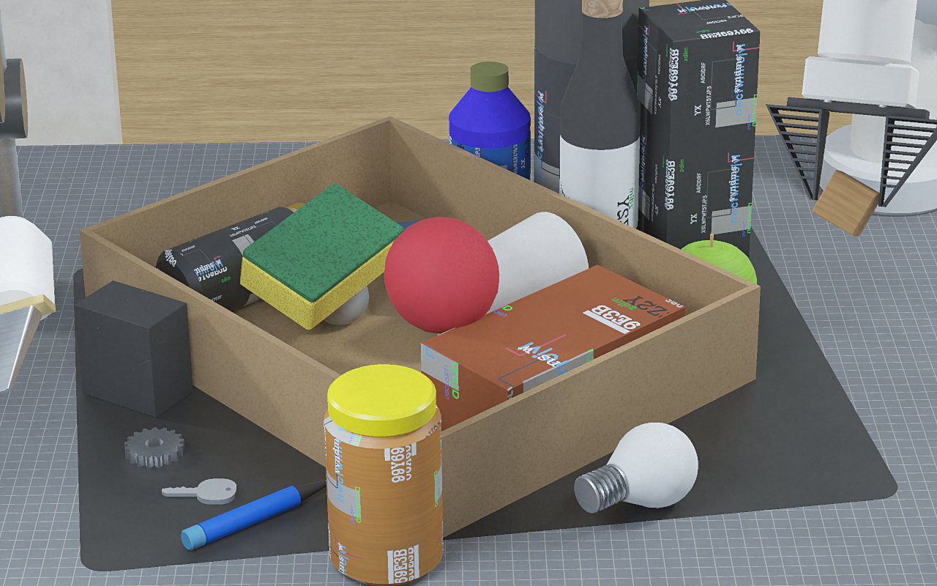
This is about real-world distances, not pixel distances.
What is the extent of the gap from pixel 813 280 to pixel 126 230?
0.52 m

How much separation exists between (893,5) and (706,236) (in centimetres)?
41.5

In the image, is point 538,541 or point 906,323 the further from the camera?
point 906,323

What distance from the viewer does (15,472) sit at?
5.470 ft

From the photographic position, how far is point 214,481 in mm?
1648

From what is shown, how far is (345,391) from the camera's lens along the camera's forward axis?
59.52 inches

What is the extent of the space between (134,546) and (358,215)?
0.34m

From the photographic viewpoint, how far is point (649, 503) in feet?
5.26

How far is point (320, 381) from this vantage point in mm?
1638

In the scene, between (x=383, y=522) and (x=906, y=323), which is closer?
(x=383, y=522)

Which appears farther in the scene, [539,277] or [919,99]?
[919,99]

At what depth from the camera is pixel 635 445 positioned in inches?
62.84

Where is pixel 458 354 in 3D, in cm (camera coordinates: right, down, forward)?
(-0.7, 4.1, 166.7)

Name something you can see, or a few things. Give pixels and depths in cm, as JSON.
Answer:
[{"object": "marker", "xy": [248, 515], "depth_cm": 159.8}, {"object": "gear", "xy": [154, 447], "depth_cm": 167.8}]

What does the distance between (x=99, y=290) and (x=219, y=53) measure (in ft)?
8.65

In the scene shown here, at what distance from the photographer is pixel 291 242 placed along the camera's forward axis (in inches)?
70.30

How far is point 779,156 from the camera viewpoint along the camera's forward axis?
6.885 ft

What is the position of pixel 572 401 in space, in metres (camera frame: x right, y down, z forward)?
(0.068, 0.072, 1.634)
